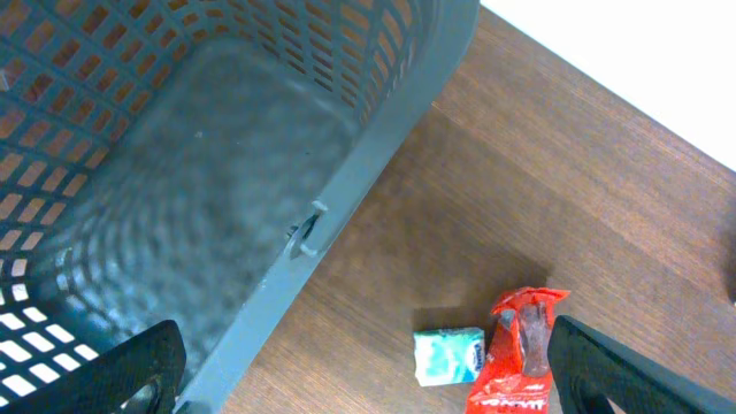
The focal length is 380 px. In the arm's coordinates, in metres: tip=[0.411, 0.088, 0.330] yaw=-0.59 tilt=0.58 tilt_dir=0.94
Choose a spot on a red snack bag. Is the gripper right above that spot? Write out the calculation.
Red snack bag: pixel (512, 385)
Spot straight below the gripper: (357, 274)
Offset right in the image ≈ 0.154 m
Offset up in the image ≈ -0.105 m
Image right, in the arm's axes = (cos(yaw), sin(yaw)) = (cos(-0.59), sin(-0.59)) = (0.831, -0.556)
Image up, in the arm's axes = (-sin(yaw), cos(yaw)) = (0.556, 0.831)
Move = offset right · image right + offset up · image up = 0.154 · (0.831, -0.556) + (-0.105) · (0.556, 0.831) = (0.070, -0.173) m
Target = tip + move = (0.411, 0.088) + (0.070, -0.173) = (0.481, -0.085) m
Length of the move = √(0.070² + (-0.173)²) = 0.187 m
Lined up (within 0.02 m)? 0.187 ≥ 0.02, so no
